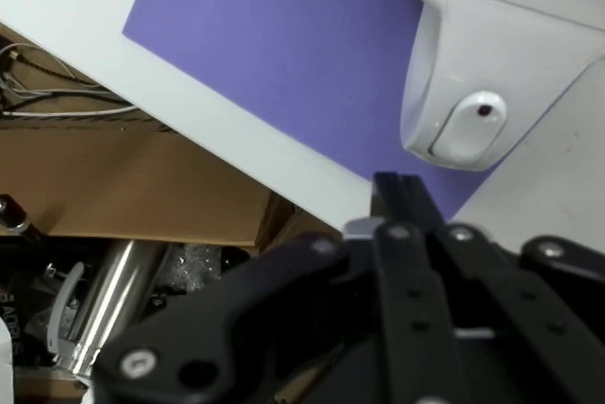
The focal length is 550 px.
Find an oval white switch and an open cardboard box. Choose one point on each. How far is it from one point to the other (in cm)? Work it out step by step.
Oval white switch: at (469, 130), depth: about 17.3 cm
Open cardboard box: at (74, 178), depth: about 86.7 cm
Difference in the image plane: about 41.4 cm
Depth difference = 86.7 - 17.3 = 69.4 cm
Straight-line distance = sqrt(difference in the image plane^2 + depth difference^2) = sqrt(41.4^2 + 69.4^2) = 80.8 cm
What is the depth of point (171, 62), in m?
0.365
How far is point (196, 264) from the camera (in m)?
0.884
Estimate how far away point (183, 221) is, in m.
0.762
